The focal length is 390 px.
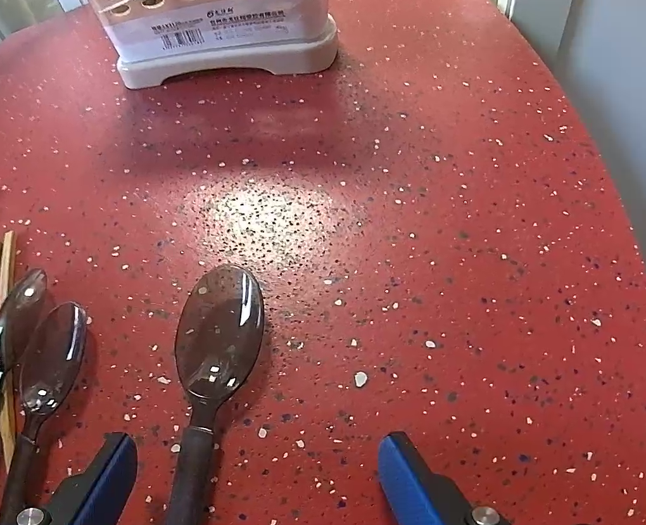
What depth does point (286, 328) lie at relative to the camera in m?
0.14

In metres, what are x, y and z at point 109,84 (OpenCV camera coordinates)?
(-0.159, -0.152, 0.257)

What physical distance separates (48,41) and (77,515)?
569 mm

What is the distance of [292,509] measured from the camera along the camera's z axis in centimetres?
11.0

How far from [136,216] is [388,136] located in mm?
137

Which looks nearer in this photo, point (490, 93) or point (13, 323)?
point (13, 323)

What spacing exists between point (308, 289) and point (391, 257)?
3.8cm

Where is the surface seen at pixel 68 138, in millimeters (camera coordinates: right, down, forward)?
(-170, -97, 222)

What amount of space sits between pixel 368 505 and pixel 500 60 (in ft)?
1.03

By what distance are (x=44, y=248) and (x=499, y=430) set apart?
0.755 feet

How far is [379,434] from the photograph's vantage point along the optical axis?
0.12 metres

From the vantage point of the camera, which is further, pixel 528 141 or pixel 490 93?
pixel 490 93

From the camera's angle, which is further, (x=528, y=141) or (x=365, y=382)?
(x=528, y=141)

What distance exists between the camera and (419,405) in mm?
129

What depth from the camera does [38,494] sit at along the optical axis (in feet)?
0.35

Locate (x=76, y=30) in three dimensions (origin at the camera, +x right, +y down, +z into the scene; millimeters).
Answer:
(-292, -326, 368)

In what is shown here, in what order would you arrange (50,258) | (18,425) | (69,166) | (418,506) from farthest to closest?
(69,166) → (50,258) → (18,425) → (418,506)

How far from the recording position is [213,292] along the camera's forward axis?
0.14 meters

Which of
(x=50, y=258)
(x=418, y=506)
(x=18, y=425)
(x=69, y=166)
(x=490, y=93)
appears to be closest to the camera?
(x=418, y=506)

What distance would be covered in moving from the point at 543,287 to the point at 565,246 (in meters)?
0.03

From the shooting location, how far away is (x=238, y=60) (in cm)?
22.7

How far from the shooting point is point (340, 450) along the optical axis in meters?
0.12

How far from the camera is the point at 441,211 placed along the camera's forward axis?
17.5cm
